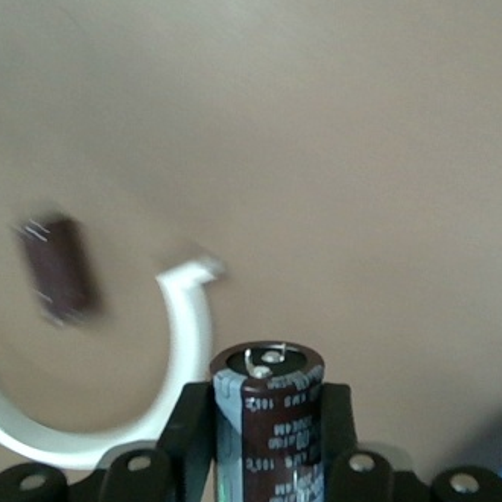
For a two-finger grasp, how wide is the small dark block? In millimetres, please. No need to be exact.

33 millimetres

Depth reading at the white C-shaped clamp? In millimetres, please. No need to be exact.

362 millimetres

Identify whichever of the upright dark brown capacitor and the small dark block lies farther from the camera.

The small dark block

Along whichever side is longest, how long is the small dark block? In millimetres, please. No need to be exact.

64 millimetres

